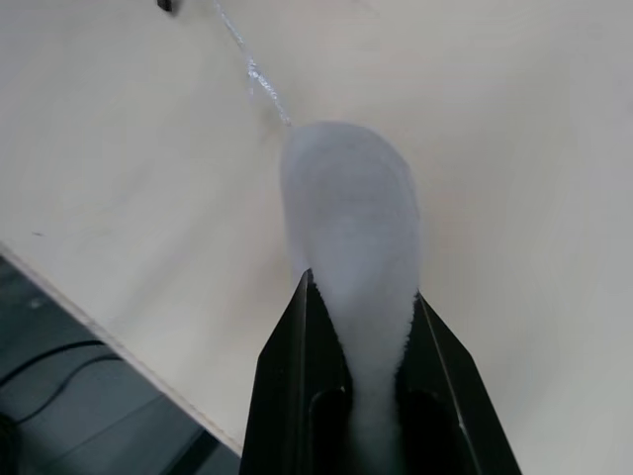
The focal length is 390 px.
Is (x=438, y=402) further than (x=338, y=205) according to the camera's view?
No

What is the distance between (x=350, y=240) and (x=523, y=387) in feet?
0.217

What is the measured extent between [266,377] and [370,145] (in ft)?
0.188

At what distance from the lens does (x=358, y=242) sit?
0.242 ft

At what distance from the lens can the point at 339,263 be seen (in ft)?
0.236

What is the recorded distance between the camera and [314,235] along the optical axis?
8.1cm

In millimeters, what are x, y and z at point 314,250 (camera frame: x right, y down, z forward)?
(-1, 3, 79)

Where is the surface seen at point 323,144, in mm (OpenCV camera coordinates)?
(2, -22, 92)

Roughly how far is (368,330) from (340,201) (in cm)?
2.9

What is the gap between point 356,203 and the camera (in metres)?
0.081

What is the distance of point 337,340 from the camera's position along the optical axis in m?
0.063

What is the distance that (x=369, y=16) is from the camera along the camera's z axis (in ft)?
0.381

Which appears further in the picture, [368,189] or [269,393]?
[368,189]

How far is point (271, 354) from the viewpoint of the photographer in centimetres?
6.3

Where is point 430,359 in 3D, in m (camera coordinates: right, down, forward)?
(0.018, 0.020, 0.062)

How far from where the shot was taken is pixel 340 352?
6.2 cm

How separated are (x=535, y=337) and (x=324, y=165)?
7.2cm

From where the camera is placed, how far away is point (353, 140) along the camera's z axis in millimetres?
93

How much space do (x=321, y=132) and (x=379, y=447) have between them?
6.8 centimetres

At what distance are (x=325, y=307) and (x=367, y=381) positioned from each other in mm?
14
